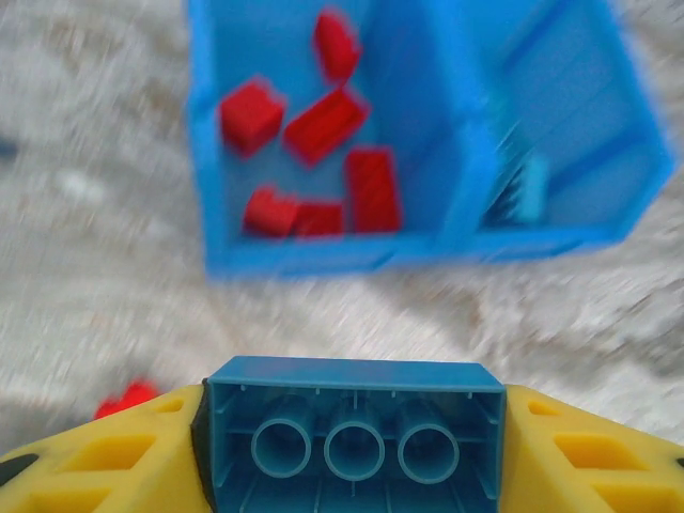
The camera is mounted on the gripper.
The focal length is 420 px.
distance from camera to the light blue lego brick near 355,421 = 8.3 cm
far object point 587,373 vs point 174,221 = Point 587,373
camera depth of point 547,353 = 33.6 cm
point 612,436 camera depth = 6.8 cm
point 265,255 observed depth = 24.0 cm
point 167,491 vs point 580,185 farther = Point 580,185
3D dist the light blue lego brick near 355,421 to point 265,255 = 16.8 cm
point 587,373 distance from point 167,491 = 36.1 cm
